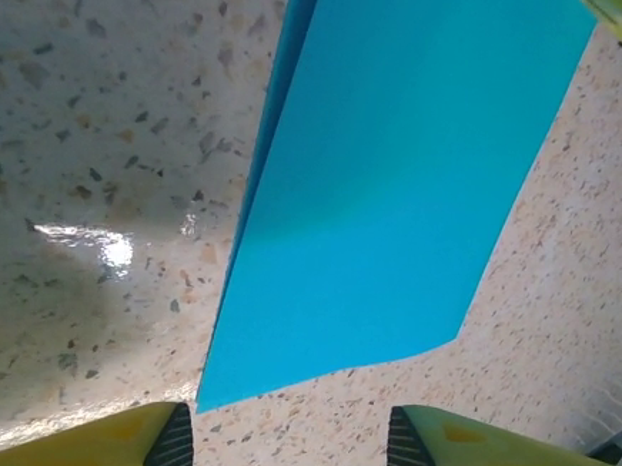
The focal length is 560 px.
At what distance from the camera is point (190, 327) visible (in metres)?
0.109

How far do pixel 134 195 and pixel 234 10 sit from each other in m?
0.033

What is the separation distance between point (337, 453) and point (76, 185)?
128 mm

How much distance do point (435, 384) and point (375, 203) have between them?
9.5 centimetres

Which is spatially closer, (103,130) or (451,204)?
(103,130)

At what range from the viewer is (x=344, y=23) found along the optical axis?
0.097 metres

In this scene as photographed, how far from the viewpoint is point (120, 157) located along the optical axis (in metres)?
0.083

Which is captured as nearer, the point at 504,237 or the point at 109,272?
the point at 109,272

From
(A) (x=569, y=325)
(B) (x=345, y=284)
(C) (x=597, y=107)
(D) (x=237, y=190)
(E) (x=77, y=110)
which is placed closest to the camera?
(E) (x=77, y=110)

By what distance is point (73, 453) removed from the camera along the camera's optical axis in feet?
0.229

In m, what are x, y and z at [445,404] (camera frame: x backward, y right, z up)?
(-0.209, 0.050, -0.063)

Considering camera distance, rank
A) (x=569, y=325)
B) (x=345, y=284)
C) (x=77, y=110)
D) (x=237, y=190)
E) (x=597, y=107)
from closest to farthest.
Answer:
(x=77, y=110) → (x=237, y=190) → (x=345, y=284) → (x=597, y=107) → (x=569, y=325)

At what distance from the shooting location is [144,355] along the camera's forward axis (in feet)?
0.345

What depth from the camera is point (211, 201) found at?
98 mm

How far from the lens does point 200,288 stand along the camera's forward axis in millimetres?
106

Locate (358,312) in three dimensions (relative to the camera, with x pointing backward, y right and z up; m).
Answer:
(-0.144, 0.012, -0.020)

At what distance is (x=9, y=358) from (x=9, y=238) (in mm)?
22

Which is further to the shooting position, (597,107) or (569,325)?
(569,325)

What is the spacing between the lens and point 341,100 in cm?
10.5

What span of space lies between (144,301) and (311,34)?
0.055m

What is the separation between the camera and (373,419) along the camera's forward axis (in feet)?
0.585

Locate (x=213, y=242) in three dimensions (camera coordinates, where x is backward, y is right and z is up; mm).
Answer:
(-103, -18, -2)

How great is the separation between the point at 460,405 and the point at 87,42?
19.4 centimetres
